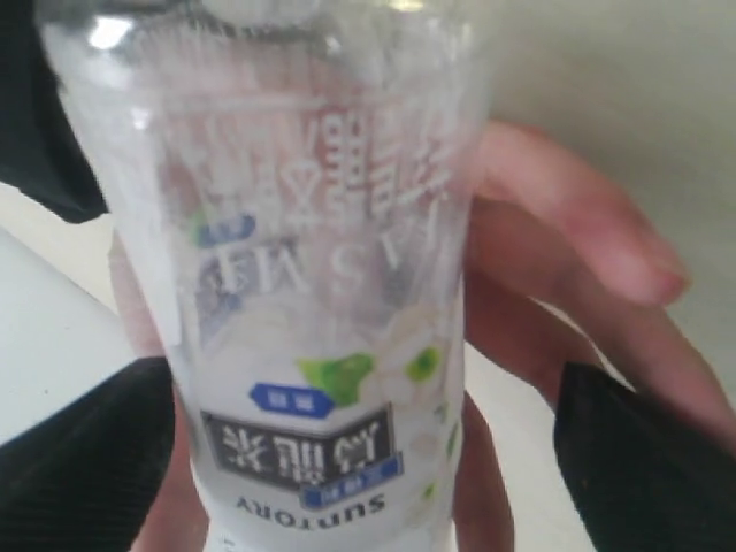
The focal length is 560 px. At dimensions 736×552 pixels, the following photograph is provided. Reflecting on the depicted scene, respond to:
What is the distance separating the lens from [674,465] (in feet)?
0.264

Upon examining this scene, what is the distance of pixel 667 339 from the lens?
0.104 metres

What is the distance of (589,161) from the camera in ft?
0.484

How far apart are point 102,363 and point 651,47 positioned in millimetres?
486

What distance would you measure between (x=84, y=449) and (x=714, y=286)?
153 mm

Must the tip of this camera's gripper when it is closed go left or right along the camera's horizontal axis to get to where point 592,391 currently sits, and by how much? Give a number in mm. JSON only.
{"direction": "right", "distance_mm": 40}

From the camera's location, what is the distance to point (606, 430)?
9.9cm

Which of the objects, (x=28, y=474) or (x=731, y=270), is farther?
(x=731, y=270)

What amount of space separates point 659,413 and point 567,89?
7.9 cm

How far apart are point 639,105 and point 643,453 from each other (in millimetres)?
80

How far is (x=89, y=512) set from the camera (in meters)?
0.087

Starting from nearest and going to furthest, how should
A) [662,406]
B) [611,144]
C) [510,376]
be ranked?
[662,406]
[611,144]
[510,376]

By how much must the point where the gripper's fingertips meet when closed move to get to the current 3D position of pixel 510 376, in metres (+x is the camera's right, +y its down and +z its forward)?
(0.058, 0.021, 0.116)

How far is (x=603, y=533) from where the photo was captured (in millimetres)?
101

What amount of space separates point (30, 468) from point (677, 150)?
0.461 ft

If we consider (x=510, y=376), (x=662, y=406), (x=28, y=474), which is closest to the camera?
(x=28, y=474)

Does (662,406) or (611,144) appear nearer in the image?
(662,406)

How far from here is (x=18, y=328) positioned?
49.0 cm

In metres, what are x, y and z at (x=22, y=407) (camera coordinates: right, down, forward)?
(-0.273, 0.125, 0.455)

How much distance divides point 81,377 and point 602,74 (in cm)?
47.7

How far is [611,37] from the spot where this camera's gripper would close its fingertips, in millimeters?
94

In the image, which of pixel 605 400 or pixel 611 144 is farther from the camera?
pixel 611 144

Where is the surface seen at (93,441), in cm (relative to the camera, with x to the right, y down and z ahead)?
(-4.2, 2.9, 8.7)

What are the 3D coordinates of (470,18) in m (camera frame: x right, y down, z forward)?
(0.025, -0.056, 0.138)

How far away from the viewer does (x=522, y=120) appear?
150 mm

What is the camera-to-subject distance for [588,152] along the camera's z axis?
0.146 metres

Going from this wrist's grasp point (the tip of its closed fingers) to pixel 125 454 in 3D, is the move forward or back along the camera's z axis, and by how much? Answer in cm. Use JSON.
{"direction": "back", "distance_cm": 2.2}
